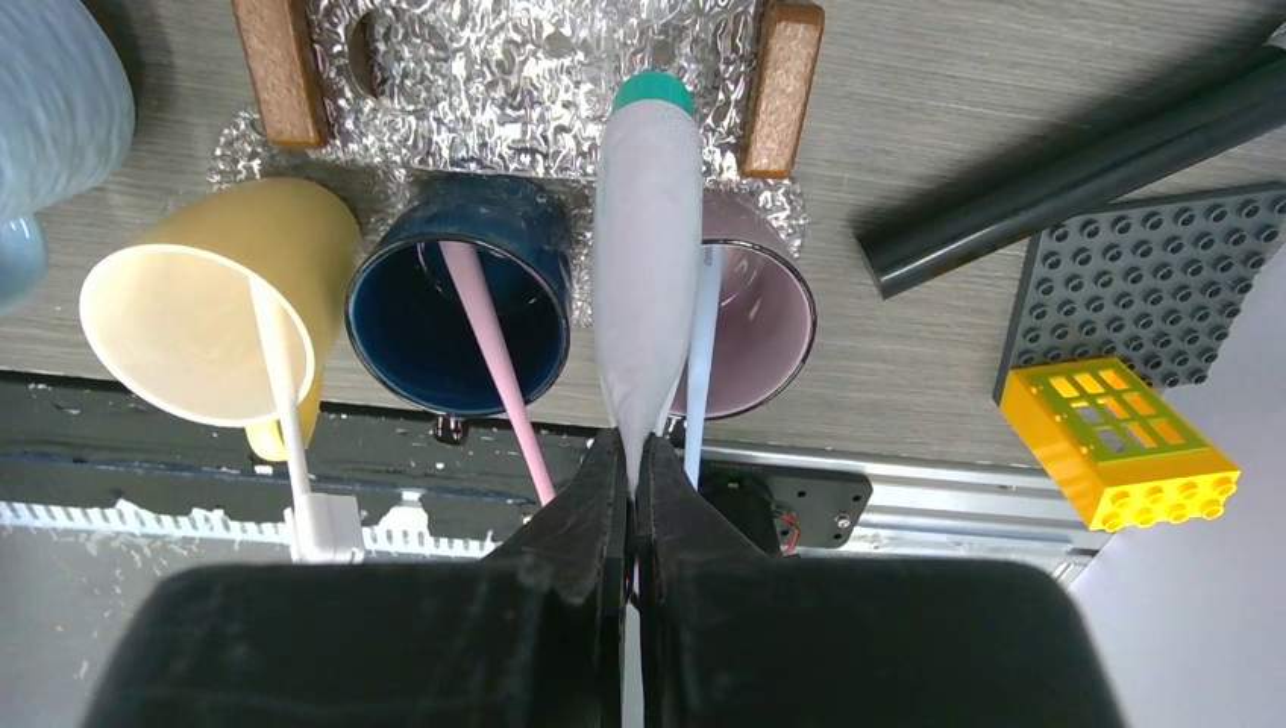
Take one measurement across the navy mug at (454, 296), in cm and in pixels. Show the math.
Physical span: about 8.6 cm
Endpoints: (349, 296), (570, 296)
Span in pixels = 570 - 349 = 221 px
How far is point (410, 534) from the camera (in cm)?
46.3
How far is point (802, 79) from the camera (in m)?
0.224
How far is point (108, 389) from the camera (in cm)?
38.3
